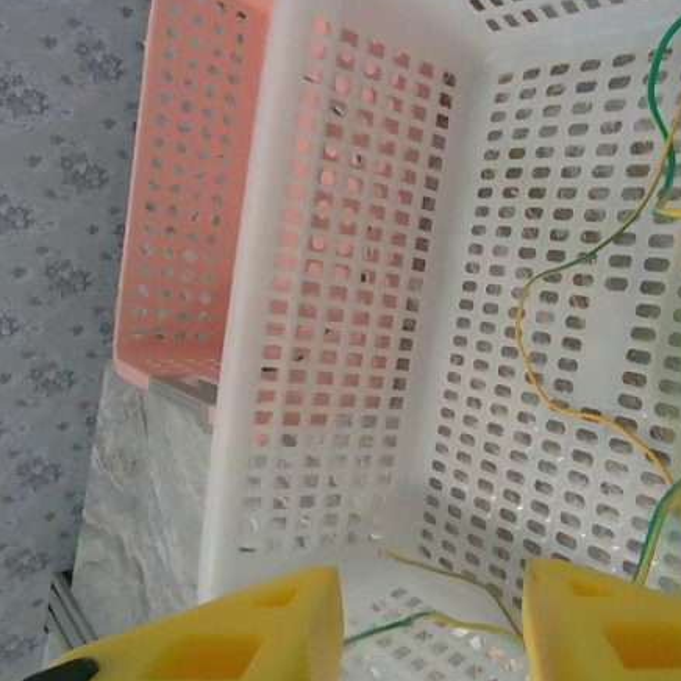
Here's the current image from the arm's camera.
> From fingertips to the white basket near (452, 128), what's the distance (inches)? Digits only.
10.1
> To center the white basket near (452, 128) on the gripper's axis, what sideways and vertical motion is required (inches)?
0.5 to the right and 1.8 up
